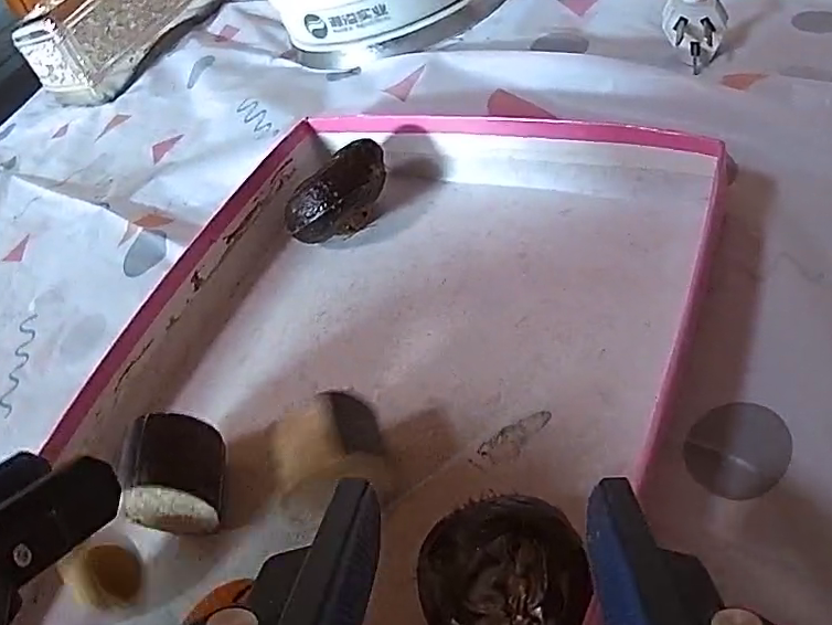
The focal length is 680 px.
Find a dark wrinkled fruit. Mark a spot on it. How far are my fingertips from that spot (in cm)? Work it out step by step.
Where the fingertips would meet: pixel (487, 501), depth ≈ 12.9 cm
Dark wrinkled fruit: pixel (338, 192), depth ≈ 24.6 cm
Forward = object depth - fingertip depth = 24.6 - 12.9 = 11.7 cm
Right of the fingertips ≈ -5.4 cm
Down from the fingertips ≈ -8.1 cm
Total distance = √(forward² + right² + down²) = √(11.7² + (-5.4)² + (-8.1)²) = 15.2 cm
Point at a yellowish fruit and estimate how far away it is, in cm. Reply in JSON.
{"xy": [103, 573], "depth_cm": 17.6}
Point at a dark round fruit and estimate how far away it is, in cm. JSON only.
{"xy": [505, 582], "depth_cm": 14.4}
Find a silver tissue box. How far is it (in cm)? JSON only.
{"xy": [117, 24], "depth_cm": 47.4}
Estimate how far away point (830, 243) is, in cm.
21.6
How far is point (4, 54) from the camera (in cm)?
313.0
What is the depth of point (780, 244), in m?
0.22
